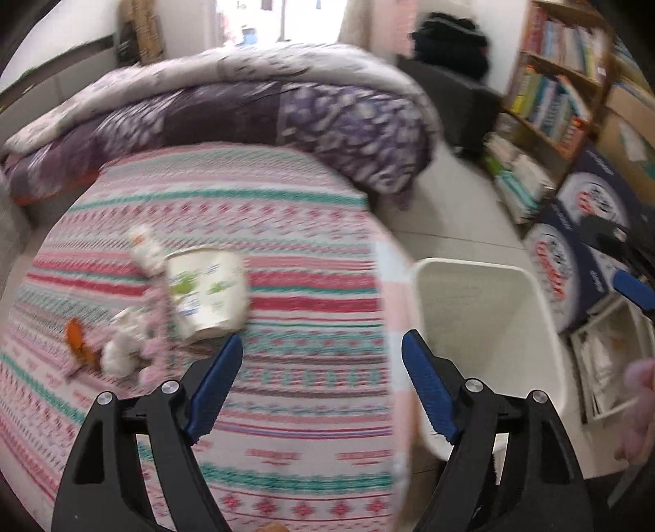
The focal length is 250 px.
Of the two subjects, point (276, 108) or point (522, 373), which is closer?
point (522, 373)

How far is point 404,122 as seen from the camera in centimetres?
40.4

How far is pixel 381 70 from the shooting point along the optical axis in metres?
0.428

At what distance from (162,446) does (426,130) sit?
61.9cm

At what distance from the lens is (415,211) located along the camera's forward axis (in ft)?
2.400

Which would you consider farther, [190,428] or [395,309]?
[395,309]

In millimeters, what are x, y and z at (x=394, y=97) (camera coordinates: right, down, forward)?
(148, -357, 412)

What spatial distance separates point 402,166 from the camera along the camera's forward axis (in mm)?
431

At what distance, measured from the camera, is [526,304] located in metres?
0.279

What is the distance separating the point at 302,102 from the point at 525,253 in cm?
84.2

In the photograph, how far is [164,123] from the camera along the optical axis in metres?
0.386

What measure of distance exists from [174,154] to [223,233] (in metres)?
0.272

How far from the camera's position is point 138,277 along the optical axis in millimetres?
234

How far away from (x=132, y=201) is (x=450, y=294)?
487 mm

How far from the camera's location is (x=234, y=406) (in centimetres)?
17.5

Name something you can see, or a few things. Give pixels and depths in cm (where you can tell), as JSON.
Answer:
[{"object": "striped bed sheet", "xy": [295, 368], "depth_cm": 19.8}, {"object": "orange scrap", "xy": [76, 340]}, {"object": "small white bottle", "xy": [145, 248], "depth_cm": 22.6}, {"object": "paper cup", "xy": [209, 293], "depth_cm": 19.6}]

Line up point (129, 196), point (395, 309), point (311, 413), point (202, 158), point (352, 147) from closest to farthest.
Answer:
point (311, 413) → point (395, 309) → point (129, 196) → point (202, 158) → point (352, 147)

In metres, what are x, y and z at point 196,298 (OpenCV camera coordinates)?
(-0.105, 0.023, 0.190)
